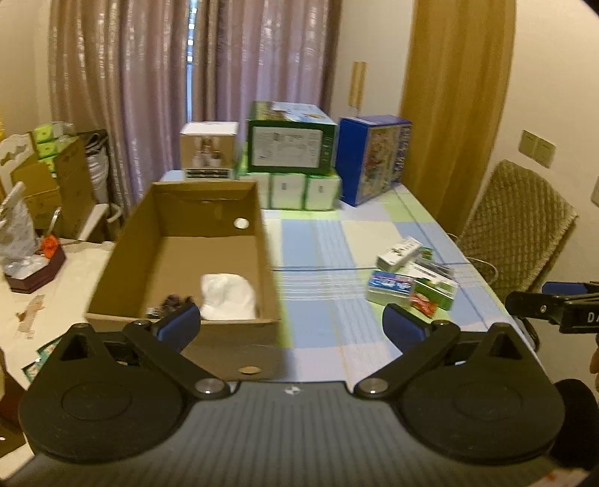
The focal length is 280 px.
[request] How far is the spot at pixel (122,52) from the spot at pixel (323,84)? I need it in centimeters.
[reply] 122.5 centimeters
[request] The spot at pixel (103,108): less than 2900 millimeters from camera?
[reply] yes
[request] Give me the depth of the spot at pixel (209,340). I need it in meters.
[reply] 0.264 meters
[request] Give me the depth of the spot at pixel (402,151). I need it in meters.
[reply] 0.810 meters
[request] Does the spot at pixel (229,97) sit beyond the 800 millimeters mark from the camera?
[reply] yes
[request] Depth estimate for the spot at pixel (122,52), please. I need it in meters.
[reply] 1.124 meters
